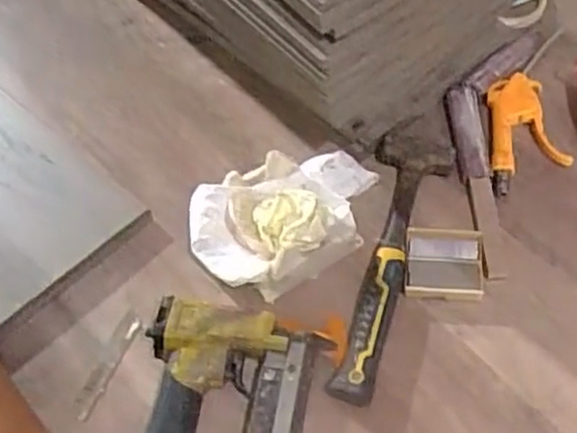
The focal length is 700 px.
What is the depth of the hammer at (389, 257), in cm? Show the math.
Edges: (431, 112), (330, 395)
True size across the line of sight ≈ 27.8 cm
Apparent size = sqrt((431 - 330)^2 + (395 - 112)^2) = 300 px
Distance = focal length * true size / apparent size = 700 * 27.8 / 300 = 64.9 cm
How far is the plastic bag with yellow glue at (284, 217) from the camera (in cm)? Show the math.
Edges: (188, 237), (362, 237)
True size across the line of sight ≈ 15.9 cm
Apparent size = 362 - 188 = 174 px
Distance = focal length * true size / apparent size = 700 * 15.9 / 174 = 64.0 cm
